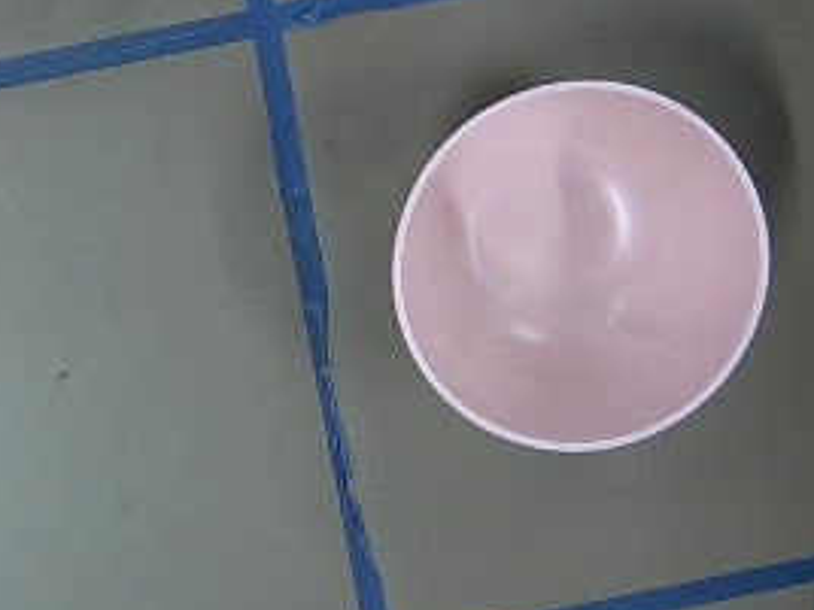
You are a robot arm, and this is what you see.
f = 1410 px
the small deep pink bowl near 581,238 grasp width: 4.6 inches
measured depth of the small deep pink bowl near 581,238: 19.3 inches
